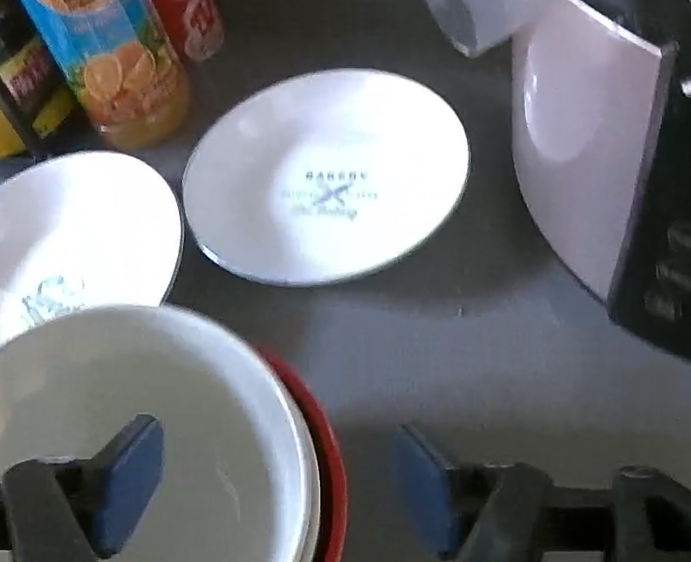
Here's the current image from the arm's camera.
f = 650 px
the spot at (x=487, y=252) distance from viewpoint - 36.4 cm
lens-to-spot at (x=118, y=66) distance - 40.5 cm
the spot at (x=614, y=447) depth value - 29.2 cm
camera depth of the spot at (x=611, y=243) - 27.4 cm
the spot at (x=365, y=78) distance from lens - 42.5 cm
